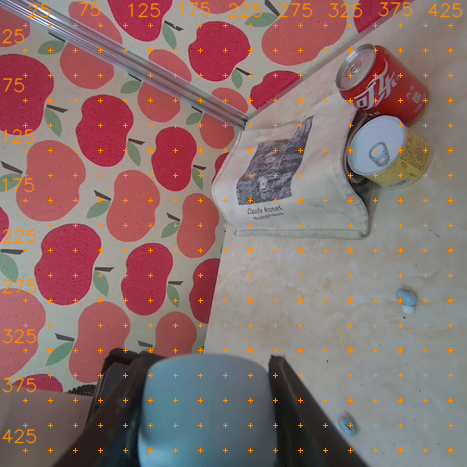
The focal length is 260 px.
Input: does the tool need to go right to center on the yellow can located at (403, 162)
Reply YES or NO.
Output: YES
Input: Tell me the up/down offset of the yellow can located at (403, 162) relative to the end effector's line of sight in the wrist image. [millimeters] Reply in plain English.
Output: In the eye-in-hand camera, the up/down gap between the gripper's aim and the yellow can located at (403, 162) is 9 mm up.
